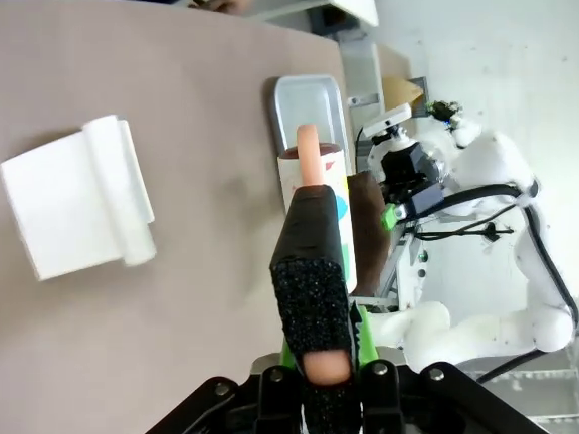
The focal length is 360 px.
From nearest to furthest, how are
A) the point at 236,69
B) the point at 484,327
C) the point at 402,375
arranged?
the point at 402,375 < the point at 236,69 < the point at 484,327

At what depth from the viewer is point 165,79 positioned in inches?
15.23

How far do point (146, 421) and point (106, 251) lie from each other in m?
0.214

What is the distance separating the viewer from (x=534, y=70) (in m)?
2.992

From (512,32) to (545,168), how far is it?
1.508 m

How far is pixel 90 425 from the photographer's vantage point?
27.4 cm

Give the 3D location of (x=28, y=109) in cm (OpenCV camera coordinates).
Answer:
(-22.0, -9.4, 24.3)

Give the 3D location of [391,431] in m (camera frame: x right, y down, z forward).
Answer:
(0.025, 0.053, 0.077)

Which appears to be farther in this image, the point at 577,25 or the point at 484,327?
the point at 577,25

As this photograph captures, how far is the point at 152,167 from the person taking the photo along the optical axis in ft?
1.225

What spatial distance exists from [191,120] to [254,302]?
28.3cm

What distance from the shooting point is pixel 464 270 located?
12.320 ft

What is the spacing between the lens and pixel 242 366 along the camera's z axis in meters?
0.506

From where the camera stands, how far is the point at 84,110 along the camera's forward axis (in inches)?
11.63

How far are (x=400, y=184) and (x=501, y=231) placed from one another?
2.158 m

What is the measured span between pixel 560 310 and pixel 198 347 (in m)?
0.698

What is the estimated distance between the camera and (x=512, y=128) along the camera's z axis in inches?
130.56

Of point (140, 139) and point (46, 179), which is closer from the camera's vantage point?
point (46, 179)

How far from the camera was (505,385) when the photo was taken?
3.064 m

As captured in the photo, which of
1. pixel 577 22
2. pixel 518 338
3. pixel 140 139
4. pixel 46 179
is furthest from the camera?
pixel 577 22

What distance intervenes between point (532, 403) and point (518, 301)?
123.8cm

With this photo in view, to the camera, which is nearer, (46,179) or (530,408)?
(46,179)

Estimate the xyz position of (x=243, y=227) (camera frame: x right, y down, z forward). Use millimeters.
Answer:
(-67, 15, 523)
